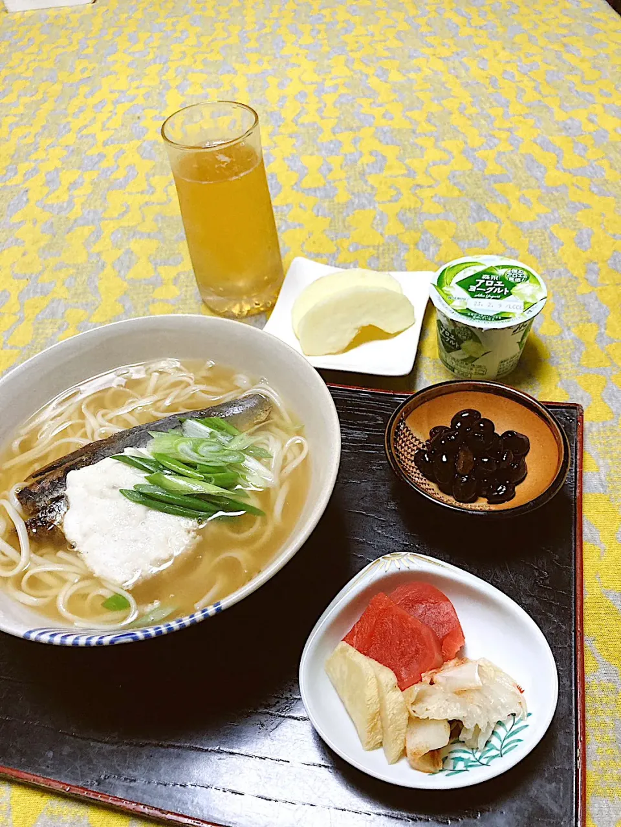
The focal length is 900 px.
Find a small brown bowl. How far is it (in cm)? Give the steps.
Location: (503, 419)
Edges: (391, 419), (568, 460)
Size in pixels = sqrt((568 - 391)^2 + (460 - 419)^2) = 182 px
Real size ≈ 10.6 cm
Distance = focal length * real size / size in pixels = 900 * 10.6 / 182 = 52.4 cm
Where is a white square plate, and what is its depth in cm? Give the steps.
Location: (367, 351)
Edges: (275, 303), (416, 340)
Size in pixels = sqrt((416 - 275)^2 + (340 - 303)^2) = 146 px
Real size ≈ 9.8 cm
Distance = focal length * real size / size in pixels = 900 * 9.8 / 146 = 60.4 cm
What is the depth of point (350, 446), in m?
0.543
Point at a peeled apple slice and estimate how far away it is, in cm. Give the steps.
Location: (348, 309)
Edges: (292, 324), (404, 295)
Size in pixels = sqrt((404 - 292)^2 + (324 - 295)^2) = 116 px
Real size ≈ 7.8 cm
Distance = focal length * real size / size in pixels = 900 * 7.8 / 116 = 60.5 cm
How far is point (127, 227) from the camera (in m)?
0.768
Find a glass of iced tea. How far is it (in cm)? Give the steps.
Location: (226, 205)
Edges: (206, 103), (248, 314)
Size in pixels = sqrt((248 - 206)^2 + (314 - 103)^2) = 215 px
Real size ≈ 14.8 cm
Distance = focal length * real size / size in pixels = 900 * 14.8 / 215 = 62.0 cm
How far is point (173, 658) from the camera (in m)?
0.462
